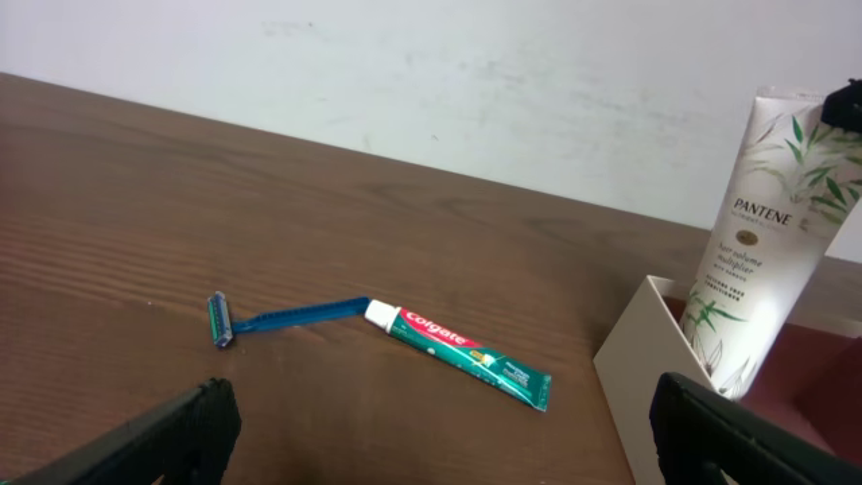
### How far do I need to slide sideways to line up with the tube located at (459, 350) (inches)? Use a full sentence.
Seen from the wrist camera, the tube located at (459, 350) is offset from the fingertips by 0.7 inches to the right.

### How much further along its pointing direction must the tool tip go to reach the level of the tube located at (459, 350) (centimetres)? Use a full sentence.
Moving straight along its axis, the tool tip reaches the level of the tube located at (459, 350) after 17.9 centimetres.

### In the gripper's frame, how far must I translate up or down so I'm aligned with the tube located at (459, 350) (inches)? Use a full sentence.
The up/down move of the end effector in its own frame that lines it up with the tube located at (459, 350) is 5.4 inches down.

